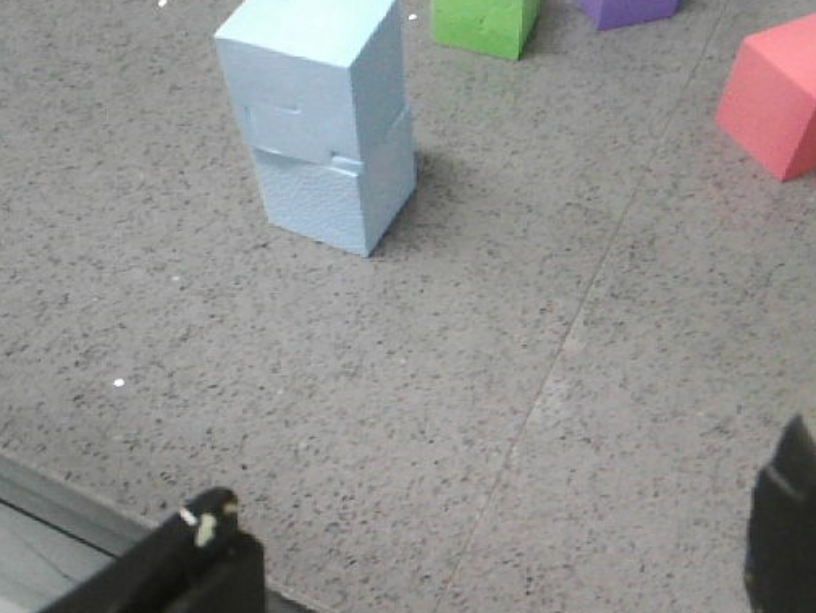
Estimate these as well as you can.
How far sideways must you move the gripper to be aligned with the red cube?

Right 166mm

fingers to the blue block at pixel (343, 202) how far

298mm

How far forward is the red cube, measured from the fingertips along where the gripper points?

348mm

